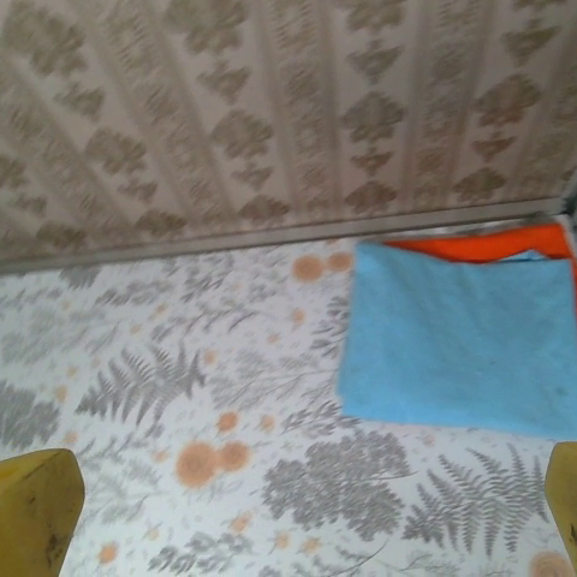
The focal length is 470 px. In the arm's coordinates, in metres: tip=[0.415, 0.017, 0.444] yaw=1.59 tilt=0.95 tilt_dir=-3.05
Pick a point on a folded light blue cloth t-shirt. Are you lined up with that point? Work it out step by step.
Folded light blue cloth t-shirt: at (460, 337)
Going straight down, the gripper lands at: (355, 532)
Error right in the image ≈ 0.126 m
Error up in the image ≈ 0.184 m
Image right, in the arm's axes = (cos(yaw), sin(yaw)) = (cos(1.59), sin(1.59)) = (-0.019, 1.000)
Image up, in the arm's axes = (-sin(yaw), cos(yaw)) = (-1.000, -0.019)
Move = error right * image right + error up * image up = 0.126 * (-0.019, 1.000) + 0.184 * (-1.000, -0.019) = (-0.186, 0.123) m
Goal = tip + move = (0.415, 0.017) + (-0.186, 0.123) = (0.229, 0.140) m
Distance to move = sqrt((-0.186)^2 + 0.123^2) = 0.223 m
Lined up (within 0.02 m)? 0.223 >= 0.02, so no
